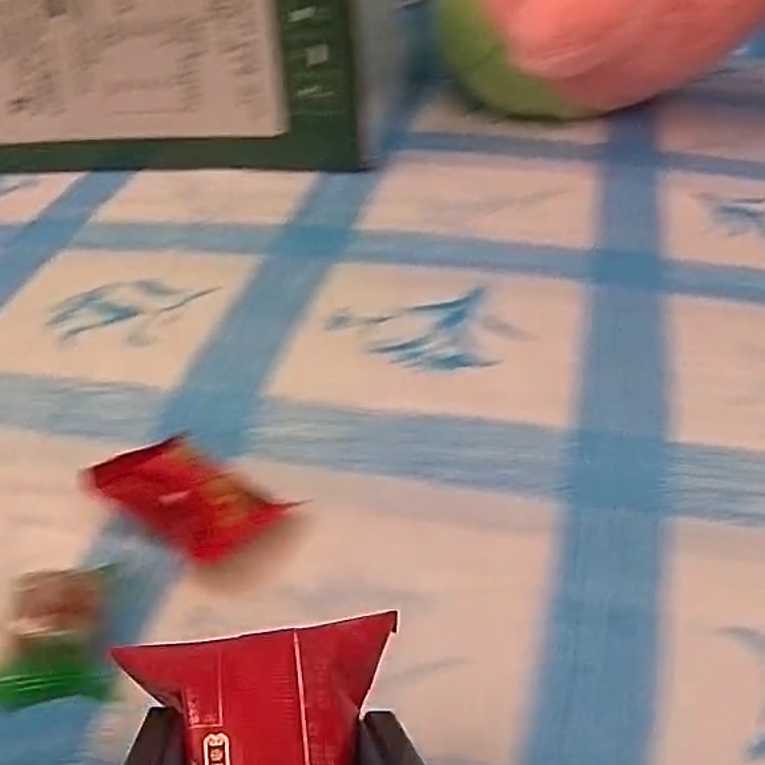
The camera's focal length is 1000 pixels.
(1) If this photo were flipped top to bottom, which half would the larger red packet located at (190, 499) appear in, right or left?
Solution: Left.
(2) Someone facing the camera is told to glance toward the larger red packet located at (190, 499). With 12 o'clock straight ahead, should they glance nearer 9 o'clock or 3 o'clock?
Solution: 3 o'clock.
